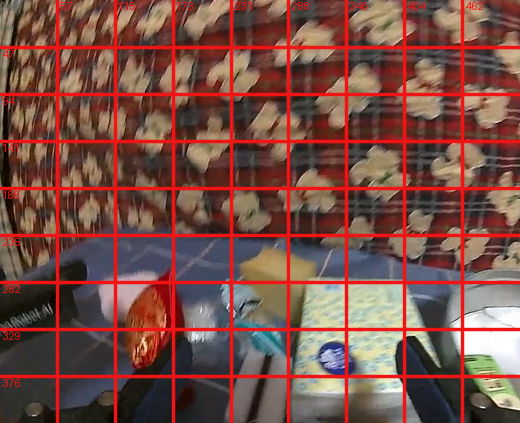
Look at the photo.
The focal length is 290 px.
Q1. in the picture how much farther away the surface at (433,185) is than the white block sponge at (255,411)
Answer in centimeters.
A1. 22.5

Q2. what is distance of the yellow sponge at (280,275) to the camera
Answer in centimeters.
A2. 26.2

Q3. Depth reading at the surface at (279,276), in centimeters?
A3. 26.1

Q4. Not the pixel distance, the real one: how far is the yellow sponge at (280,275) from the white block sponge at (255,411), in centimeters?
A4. 15.5

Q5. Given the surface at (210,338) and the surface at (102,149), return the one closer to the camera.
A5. surface at (210,338)

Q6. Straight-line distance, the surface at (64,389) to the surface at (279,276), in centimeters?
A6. 22.9

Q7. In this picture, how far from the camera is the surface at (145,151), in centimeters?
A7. 46.8

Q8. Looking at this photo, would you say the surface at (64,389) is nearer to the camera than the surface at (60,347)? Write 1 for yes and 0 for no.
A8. 1

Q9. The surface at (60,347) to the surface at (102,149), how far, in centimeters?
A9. 40.1

